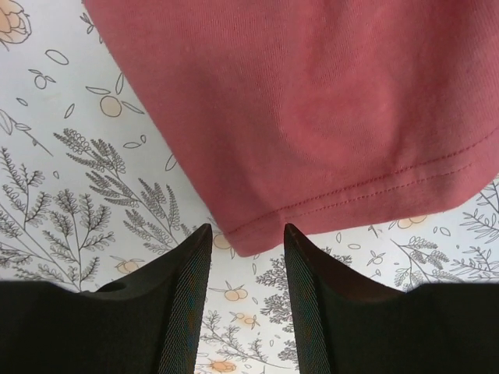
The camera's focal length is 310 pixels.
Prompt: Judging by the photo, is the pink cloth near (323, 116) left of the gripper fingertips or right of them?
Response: Right

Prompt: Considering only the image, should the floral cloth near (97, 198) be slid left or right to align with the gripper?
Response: Right

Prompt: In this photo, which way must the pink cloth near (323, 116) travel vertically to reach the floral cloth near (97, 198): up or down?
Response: Down

